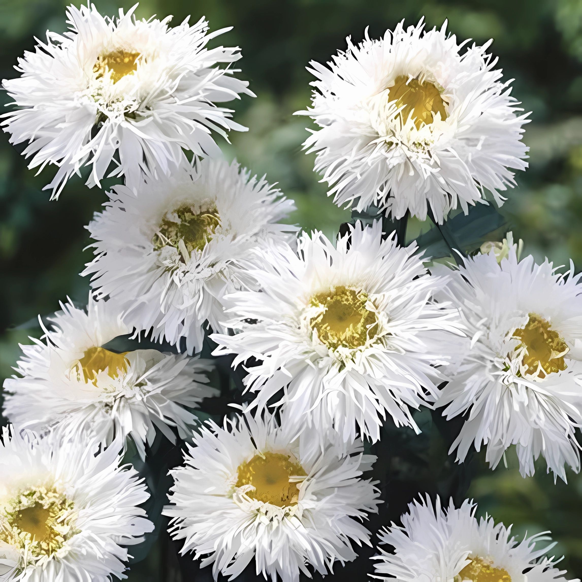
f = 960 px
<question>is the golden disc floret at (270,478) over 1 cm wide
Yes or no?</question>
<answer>yes</answer>
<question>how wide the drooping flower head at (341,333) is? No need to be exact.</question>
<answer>Somewhere near 9 cm.</answer>
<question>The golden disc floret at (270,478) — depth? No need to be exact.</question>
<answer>36 cm.</answer>
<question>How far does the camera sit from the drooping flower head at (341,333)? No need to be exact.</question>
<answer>Depth: 34 cm.</answer>
